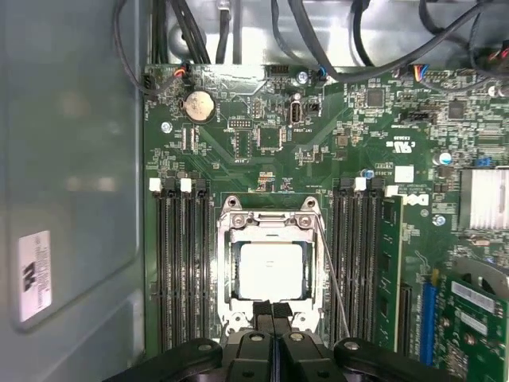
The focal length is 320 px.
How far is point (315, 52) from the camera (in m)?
0.179
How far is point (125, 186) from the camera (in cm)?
20.3
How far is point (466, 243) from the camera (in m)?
0.230
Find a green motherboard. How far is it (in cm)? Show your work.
Pixel: (264, 147)
Opposite edges: (145, 210), (474, 219)
Size in the image = √((474 - 145)² + (219 - 210)²) = 329 px
Real size ≈ 23.5 cm
Depth = focal length · real size / size in the image = 320 · 23.5 / 329 = 22.9 cm
